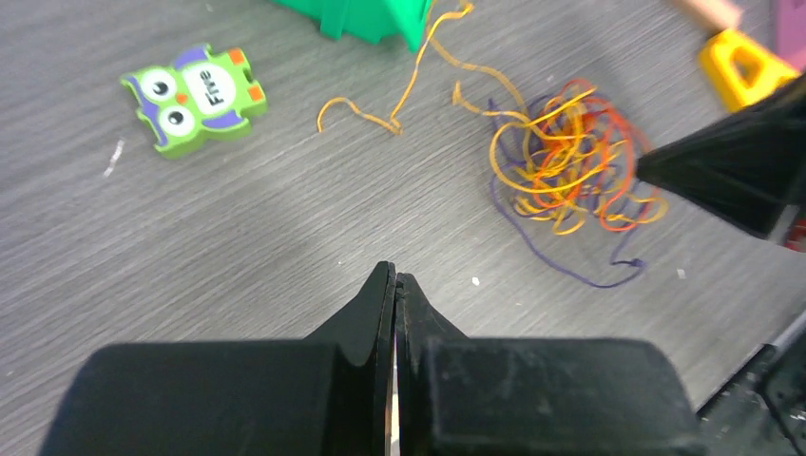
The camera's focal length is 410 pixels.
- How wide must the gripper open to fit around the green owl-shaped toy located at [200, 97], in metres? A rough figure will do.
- Approx. 0.06 metres
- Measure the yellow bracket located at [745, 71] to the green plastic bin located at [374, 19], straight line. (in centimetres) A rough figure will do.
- Approx. 36 centimetres
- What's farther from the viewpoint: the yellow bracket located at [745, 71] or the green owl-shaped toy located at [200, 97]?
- The yellow bracket
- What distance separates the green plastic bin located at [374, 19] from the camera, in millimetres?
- Approx. 258 millimetres
